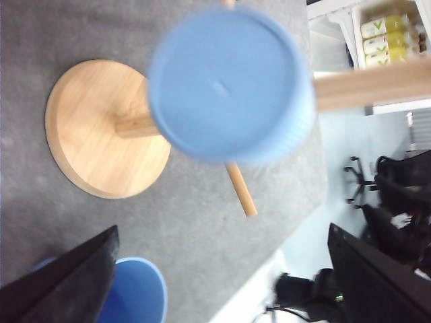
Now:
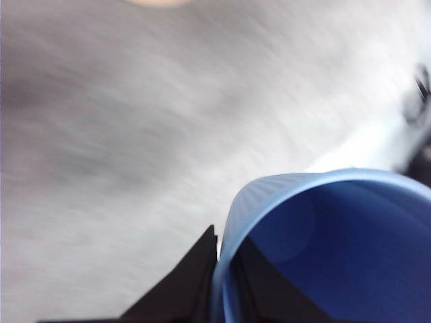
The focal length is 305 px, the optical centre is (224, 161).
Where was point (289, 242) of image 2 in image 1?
out of view
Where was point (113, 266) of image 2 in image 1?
out of view
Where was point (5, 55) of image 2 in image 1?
[64, 246]
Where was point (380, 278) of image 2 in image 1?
out of view
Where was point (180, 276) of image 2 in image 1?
on the gripper
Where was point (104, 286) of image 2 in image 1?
out of view
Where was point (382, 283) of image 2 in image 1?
out of view
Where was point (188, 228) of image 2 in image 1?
out of view
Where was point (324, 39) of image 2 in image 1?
[256, 187]
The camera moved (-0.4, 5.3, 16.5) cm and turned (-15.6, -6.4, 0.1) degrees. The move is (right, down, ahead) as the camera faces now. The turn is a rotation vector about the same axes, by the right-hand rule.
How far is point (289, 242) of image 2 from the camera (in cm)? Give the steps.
Match in image 1: out of view, so can't triangulate
Depth by eye ≈ 18.6 cm
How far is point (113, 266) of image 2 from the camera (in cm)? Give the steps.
Match in image 1: out of view, so can't triangulate
Depth by eye ≈ 22.2 cm
